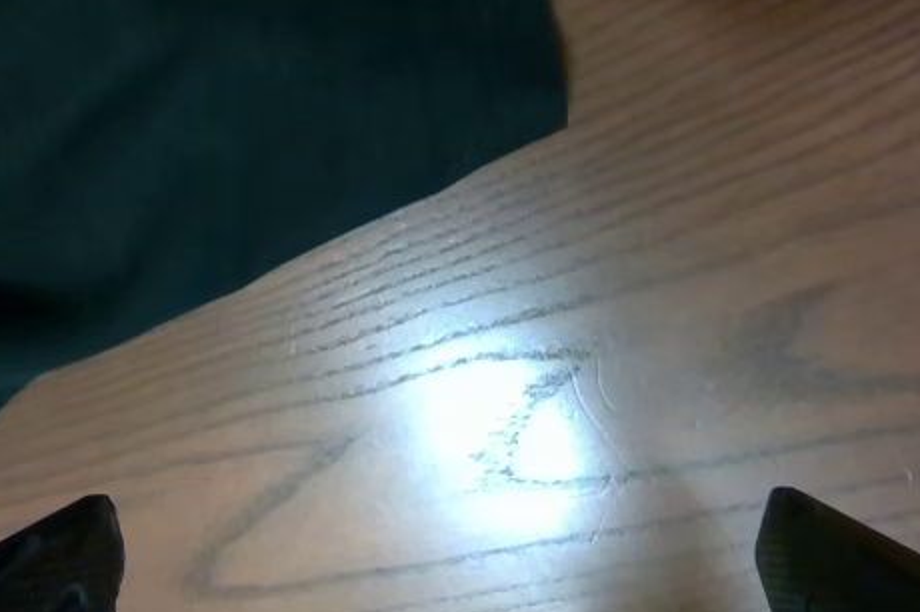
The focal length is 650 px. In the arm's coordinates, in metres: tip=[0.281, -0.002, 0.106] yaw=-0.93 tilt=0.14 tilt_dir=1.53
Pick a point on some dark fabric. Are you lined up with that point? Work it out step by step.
Dark fabric: pixel (105, 123)
Going straight down, the gripper lands at: (477, 291)
Error right in the picture: about -0.115 m
Error up in the picture: about 0.052 m
Picture right, in the arm's axes = (cos(yaw), sin(yaw)) = (cos(-0.93), sin(-0.93)) = (0.598, -0.802)
Picture up, in the arm's axes = (-sin(yaw), cos(yaw)) = (0.802, 0.598)
Move = error right * picture right + error up * picture up = -0.115 * (0.598, -0.802) + 0.052 * (0.802, 0.598) = (-0.027, 0.123) m
Goal = tip + move = (0.281, -0.002) + (-0.027, 0.123) = (0.254, 0.121) m
Distance to move = sqrt((-0.027)^2 + 0.123^2) = 0.126 m
Lined up (within 0.02 m)? 0.126 >= 0.02, so no
